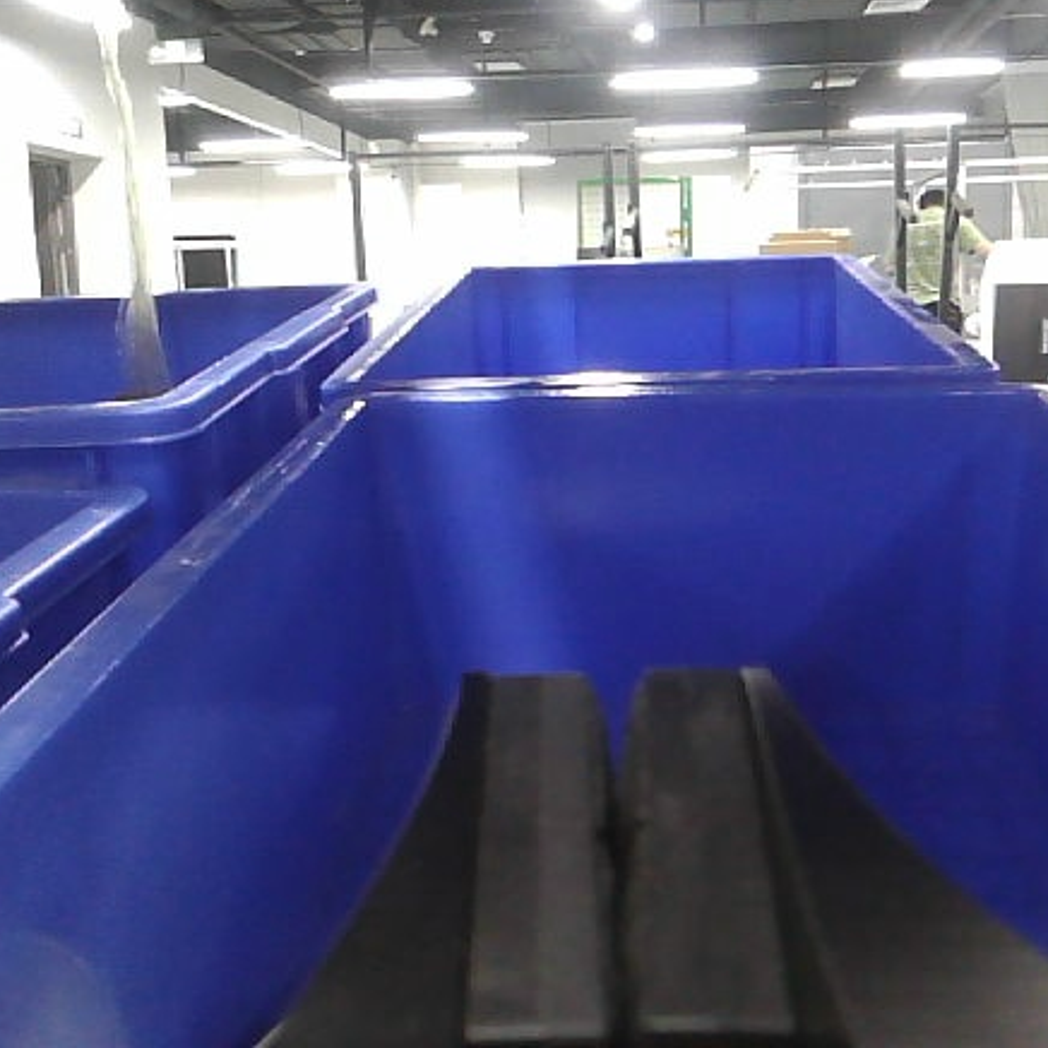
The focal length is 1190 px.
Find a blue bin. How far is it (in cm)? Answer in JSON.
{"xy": [681, 316], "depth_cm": 104.0}
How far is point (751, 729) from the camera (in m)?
0.102
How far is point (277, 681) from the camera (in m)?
0.428
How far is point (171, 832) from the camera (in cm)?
33.6
